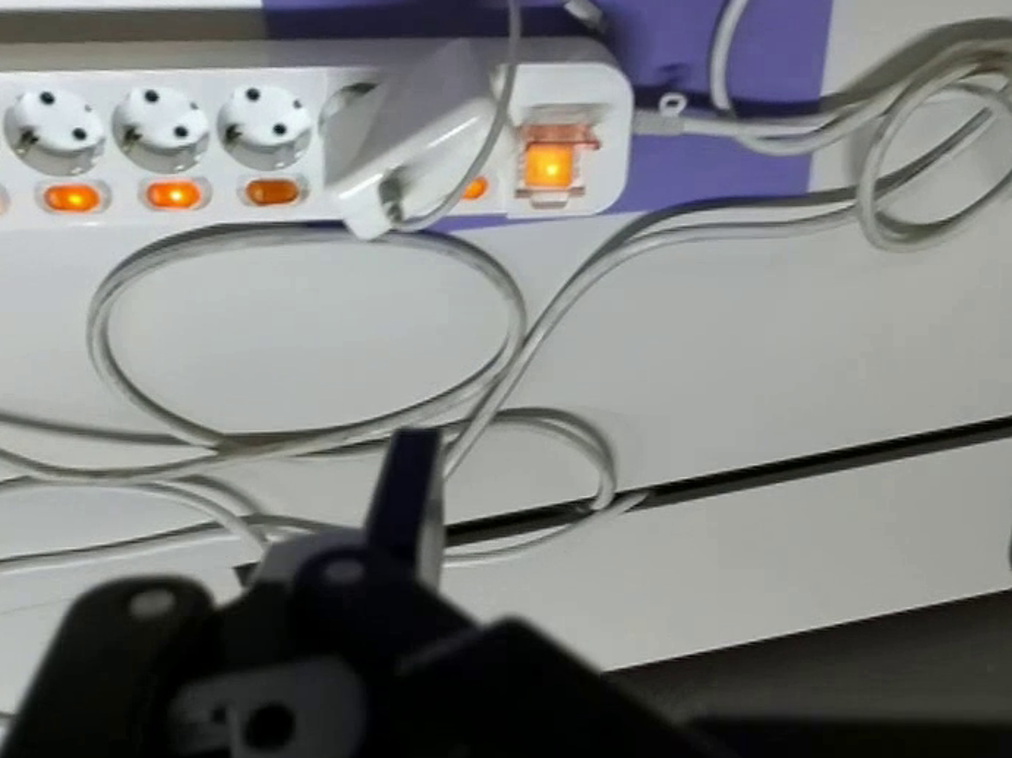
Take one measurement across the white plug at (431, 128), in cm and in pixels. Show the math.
Actual span ≈ 6.9 cm
Edge pixels: (331, 192), (491, 92)
Span in the image = √((491 - 331)² + (192 - 92)²) = 189 px
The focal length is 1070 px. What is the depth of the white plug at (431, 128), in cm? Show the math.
Depth = focal length · actual span / span in the image = 1070 · 6.9 / 189 = 39.1 cm
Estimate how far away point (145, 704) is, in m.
0.09
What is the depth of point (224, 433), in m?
0.59
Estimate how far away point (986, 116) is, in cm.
54.2
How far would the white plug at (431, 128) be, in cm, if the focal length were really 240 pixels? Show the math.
Depth = focal length · actual span / span in the image = 240 · 6.9 / 189 = 8.8 cm
